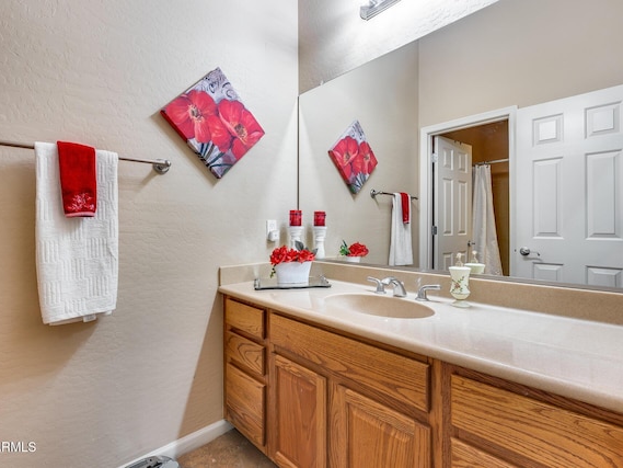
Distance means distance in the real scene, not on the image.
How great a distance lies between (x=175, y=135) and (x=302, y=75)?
925 millimetres

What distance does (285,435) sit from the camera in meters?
1.31

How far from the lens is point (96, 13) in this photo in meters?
1.29

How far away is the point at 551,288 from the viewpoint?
1106 millimetres

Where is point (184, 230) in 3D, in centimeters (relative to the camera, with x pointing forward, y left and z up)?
(154, 61, 2)

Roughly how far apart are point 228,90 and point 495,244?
1.45 metres

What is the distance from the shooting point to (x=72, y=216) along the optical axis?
1.12 meters

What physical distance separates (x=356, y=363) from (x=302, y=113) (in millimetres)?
1546

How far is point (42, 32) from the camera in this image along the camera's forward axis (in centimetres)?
117

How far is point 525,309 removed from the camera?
115 cm

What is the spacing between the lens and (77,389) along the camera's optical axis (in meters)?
1.26

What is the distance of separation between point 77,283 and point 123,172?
0.48 m

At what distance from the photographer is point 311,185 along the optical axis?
199 centimetres

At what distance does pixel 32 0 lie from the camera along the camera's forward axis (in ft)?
3.78

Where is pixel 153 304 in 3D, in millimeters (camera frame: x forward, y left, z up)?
(1450, 715, -317)

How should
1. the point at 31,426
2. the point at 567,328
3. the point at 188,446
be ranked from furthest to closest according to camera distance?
the point at 188,446 → the point at 31,426 → the point at 567,328

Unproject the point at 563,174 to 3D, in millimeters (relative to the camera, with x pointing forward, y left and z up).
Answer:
(1101, -855, 201)

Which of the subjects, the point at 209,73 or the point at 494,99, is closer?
the point at 494,99

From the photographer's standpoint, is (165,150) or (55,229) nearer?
(55,229)

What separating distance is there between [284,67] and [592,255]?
1.77 m

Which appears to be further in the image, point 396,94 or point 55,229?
point 396,94

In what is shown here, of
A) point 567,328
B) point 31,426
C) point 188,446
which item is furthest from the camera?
point 188,446

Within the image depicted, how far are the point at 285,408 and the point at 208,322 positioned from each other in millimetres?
595
